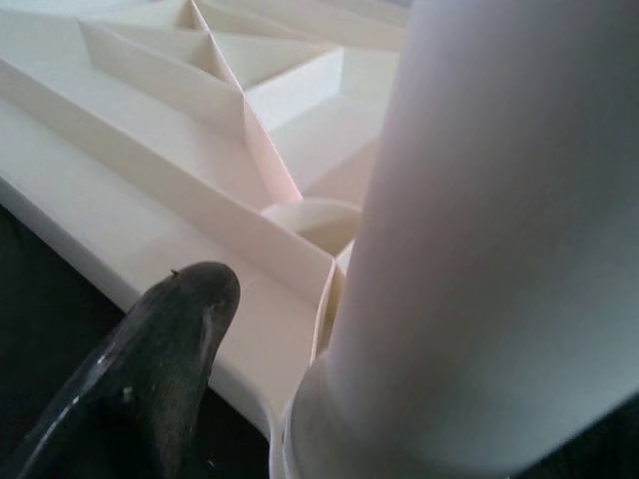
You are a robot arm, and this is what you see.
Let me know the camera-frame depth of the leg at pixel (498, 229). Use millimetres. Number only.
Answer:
55
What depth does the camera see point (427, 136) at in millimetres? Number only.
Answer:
60
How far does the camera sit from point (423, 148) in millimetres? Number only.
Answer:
61
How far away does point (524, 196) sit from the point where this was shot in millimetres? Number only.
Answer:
52
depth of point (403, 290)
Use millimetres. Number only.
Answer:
68
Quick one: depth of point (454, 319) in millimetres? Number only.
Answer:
61
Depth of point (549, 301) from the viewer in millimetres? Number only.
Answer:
53
